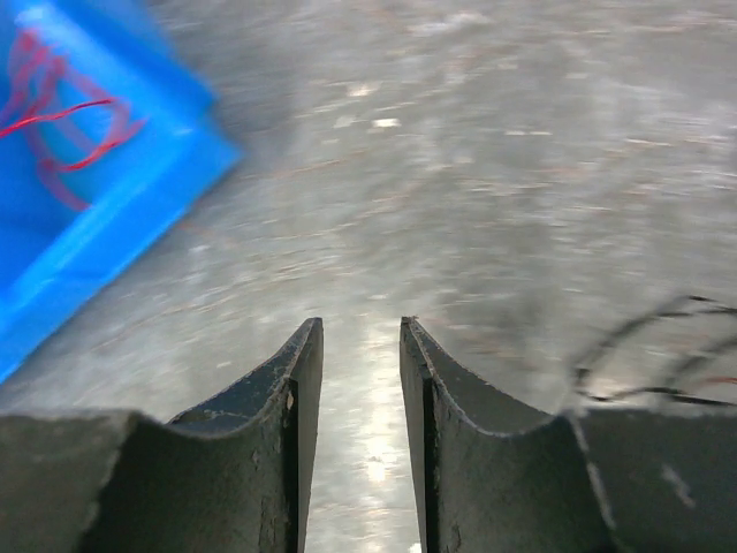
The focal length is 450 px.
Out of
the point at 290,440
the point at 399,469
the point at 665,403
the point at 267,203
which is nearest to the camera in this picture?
the point at 290,440

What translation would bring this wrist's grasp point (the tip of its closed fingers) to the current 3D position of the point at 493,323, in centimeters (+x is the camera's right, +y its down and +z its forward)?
(5.8, 0.2, 4.9)

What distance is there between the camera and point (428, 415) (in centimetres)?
10.6

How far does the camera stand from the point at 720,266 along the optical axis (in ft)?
0.560

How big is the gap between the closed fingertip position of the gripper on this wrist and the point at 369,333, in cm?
7.1

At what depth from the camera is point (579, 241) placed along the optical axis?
190 mm

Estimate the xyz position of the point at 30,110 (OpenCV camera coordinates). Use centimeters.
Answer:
(-24.6, -12.3, 32.6)

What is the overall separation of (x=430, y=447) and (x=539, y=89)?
0.171 meters

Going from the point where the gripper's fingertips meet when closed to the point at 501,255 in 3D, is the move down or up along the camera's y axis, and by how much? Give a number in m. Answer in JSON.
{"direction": "up", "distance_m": 0.028}

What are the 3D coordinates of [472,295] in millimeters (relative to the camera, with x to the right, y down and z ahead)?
(48, 8, 203)

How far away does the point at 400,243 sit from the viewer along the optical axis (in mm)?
219

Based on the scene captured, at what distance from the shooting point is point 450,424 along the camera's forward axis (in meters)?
0.080

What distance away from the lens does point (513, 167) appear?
0.203 metres

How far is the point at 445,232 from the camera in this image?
0.211m

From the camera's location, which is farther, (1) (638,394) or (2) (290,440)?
(1) (638,394)

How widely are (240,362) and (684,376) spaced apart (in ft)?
0.671

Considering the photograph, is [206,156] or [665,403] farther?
[206,156]

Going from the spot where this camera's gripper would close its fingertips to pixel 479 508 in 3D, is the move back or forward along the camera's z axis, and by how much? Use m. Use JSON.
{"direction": "back", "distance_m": 0.086}

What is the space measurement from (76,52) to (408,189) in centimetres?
14.7

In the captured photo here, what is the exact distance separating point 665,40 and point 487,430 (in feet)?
0.664

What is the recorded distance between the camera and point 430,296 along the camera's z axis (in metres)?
0.210

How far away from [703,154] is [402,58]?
0.142m

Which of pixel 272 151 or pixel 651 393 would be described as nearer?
pixel 651 393

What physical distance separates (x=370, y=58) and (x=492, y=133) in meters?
0.079

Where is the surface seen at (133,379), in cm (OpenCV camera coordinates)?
(-14.2, 6.2, 27.1)

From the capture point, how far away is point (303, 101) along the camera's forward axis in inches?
9.77

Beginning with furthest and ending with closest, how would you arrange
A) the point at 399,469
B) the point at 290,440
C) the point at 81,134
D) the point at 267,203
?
the point at 81,134 > the point at 267,203 > the point at 399,469 > the point at 290,440
